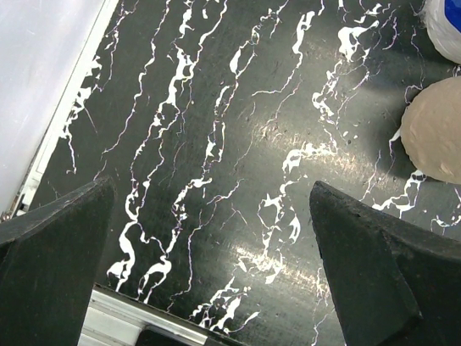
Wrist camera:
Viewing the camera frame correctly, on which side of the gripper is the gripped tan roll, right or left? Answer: Right
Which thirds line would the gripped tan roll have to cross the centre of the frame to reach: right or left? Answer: Left
